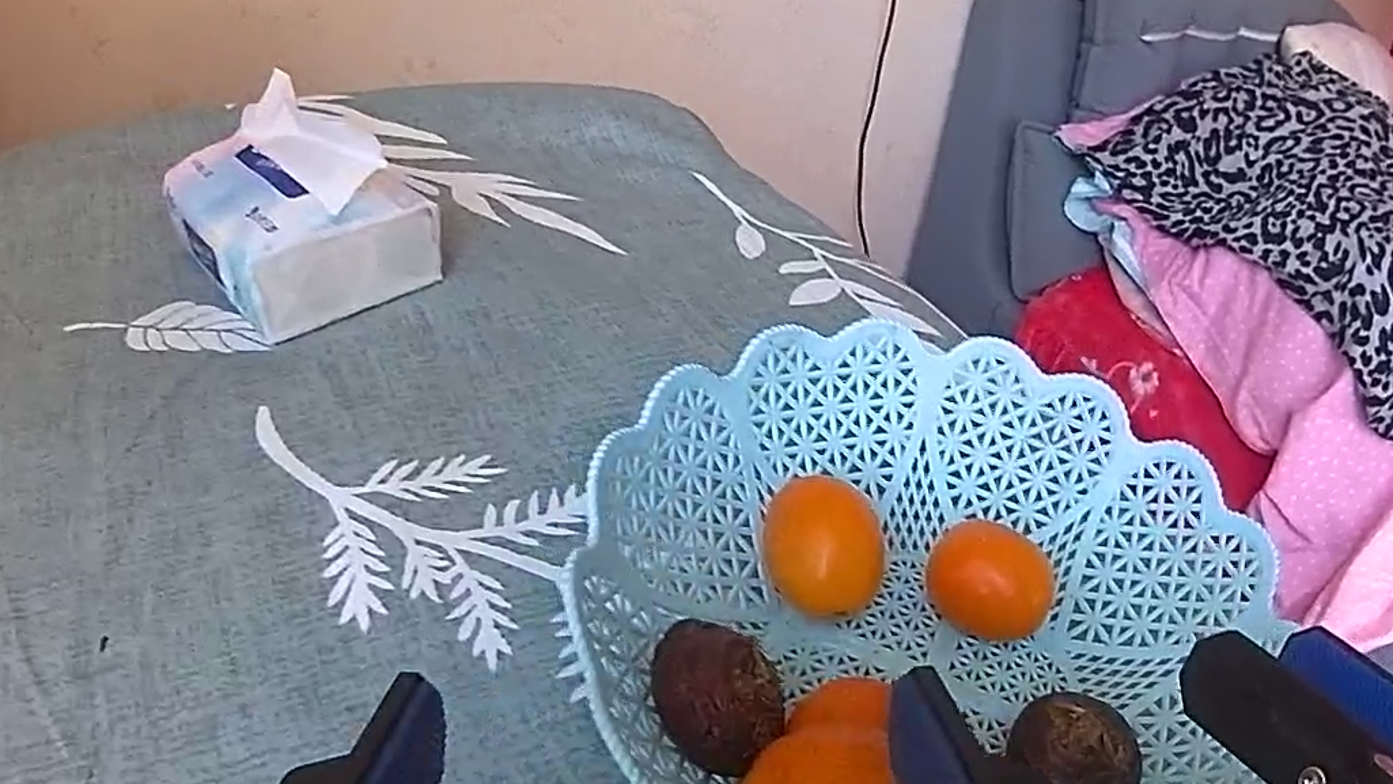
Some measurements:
The tissue box at pixel <292, 266> is where the orange at pixel <821, 542> has to end up. Which way does it move, left or right? -> left
The orange at pixel <821, 542> narrower than 2 centimetres? (Y/N) -> N
How do I get the basket at pixel <957, 432> to the location of the orange at pixel <821, 542>? Answer in camera directions: left/right, up/down, forward/back. Roughly is fine. -> left by 6 centimetres, down by 3 centimetres, back by 5 centimetres
In the photo, is the dark fruit at pixel <715, 689> right or left of the basket at pixel <957, 432>? -> left
Against the tissue box at pixel <292, 266>, is the dark fruit at pixel <715, 689> nearer to or farther from the camera? Reply closer or farther. -> closer
In the image, to move the orange at pixel <821, 542> to the tissue box at pixel <292, 266>, is the direction down or up? -> up
